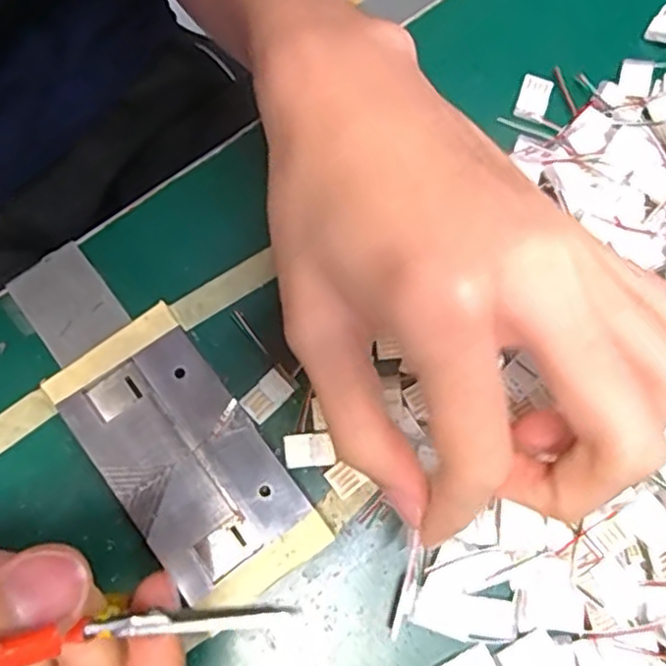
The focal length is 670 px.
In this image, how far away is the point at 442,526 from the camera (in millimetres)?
181

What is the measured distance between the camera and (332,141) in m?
0.178

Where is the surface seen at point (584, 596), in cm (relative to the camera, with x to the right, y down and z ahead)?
(8.1, 8.4, 21.6)

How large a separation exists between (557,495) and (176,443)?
122 mm

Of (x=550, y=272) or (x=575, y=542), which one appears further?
(x=575, y=542)

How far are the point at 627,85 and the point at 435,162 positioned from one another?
0.147 metres

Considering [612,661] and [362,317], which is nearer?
[362,317]

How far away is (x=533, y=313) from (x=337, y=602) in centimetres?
12.6

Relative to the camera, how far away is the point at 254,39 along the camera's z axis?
0.217m

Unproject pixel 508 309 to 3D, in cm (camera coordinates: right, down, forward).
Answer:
(3.9, -0.5, 15.1)

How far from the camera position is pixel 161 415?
0.226m

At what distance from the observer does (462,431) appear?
0.514ft

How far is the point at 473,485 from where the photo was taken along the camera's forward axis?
0.536 feet

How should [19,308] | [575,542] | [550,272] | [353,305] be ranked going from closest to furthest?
[550,272] → [353,305] → [575,542] → [19,308]

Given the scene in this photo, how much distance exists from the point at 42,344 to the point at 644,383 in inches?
7.65

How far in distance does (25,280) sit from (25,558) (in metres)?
0.131

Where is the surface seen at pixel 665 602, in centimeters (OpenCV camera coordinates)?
(10.5, 8.5, 21.3)

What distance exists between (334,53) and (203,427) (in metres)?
0.125

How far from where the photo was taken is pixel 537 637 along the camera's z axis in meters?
0.218

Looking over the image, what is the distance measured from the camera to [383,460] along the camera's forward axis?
0.181 metres

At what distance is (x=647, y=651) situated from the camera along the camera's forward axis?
21.3 cm

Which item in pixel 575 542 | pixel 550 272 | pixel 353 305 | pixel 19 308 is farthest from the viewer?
pixel 19 308

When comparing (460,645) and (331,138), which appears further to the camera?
(460,645)
